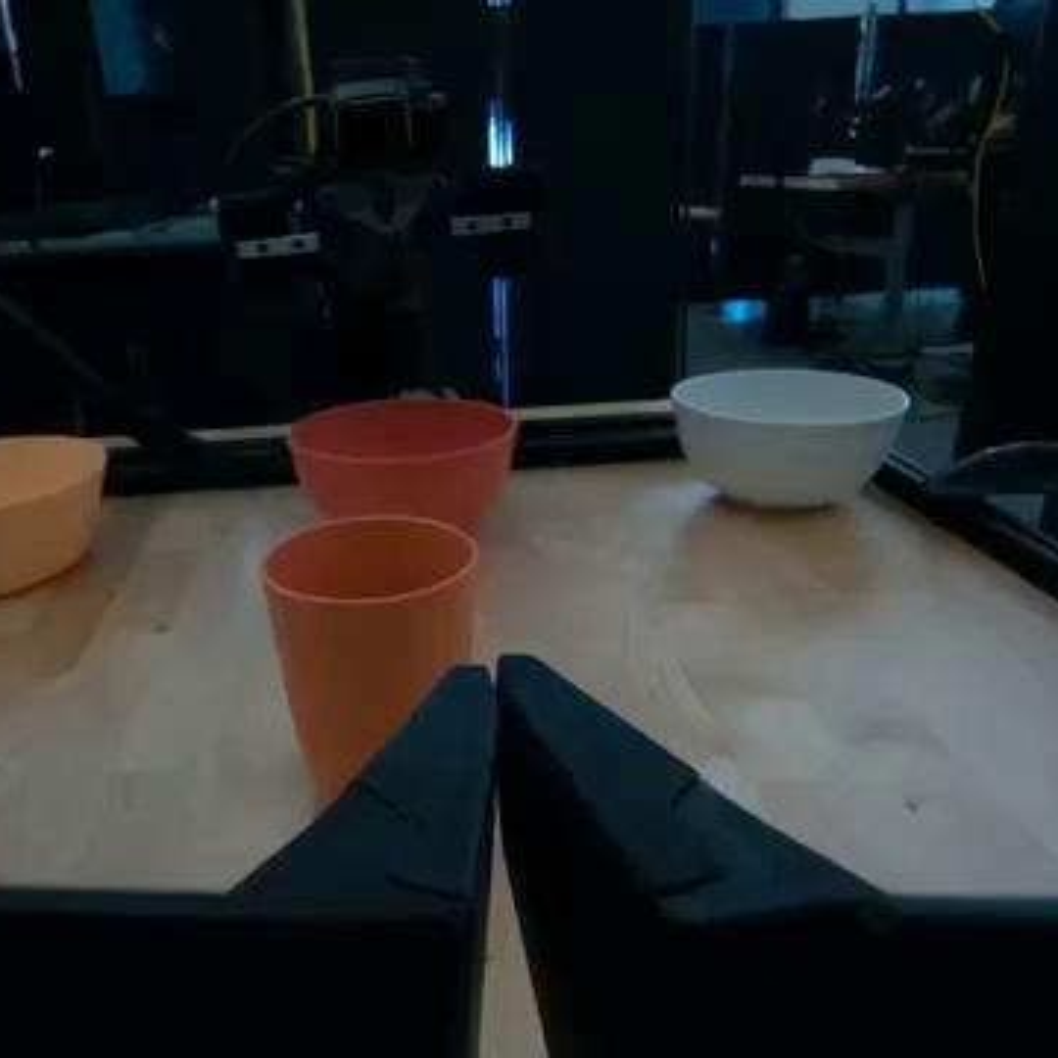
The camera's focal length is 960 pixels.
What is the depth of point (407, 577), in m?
0.381
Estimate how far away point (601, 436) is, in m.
0.761
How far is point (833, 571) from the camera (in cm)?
54.9
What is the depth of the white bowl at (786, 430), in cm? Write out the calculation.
Physical size ≈ 13.1 cm
Edges: (680, 439), (894, 439)
Size in pixels = 894 − 680 = 214 px
Depth = focal length × physical size / size in pixels = 960 × 13.1 / 214 = 58.8 cm
